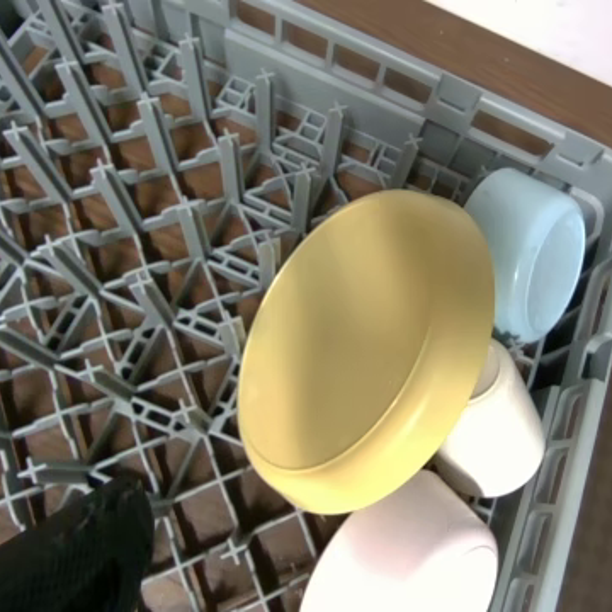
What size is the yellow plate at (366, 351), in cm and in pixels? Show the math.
True span ≈ 16.7 cm
Edges: (299, 505), (431, 195)
Span in the image = sqrt((431 - 299)^2 + (505 - 195)^2) = 337 px
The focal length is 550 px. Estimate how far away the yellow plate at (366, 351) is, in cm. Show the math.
Distance from the camera = focal length * true span / span in the image = 550 * 16.7 / 337 = 27.3 cm
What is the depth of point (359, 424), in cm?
24.4
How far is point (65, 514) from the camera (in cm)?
8.2
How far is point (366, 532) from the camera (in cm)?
26.4
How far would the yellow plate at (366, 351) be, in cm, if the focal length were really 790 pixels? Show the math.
Distance from the camera = focal length * true span / span in the image = 790 * 16.7 / 337 = 39.1 cm
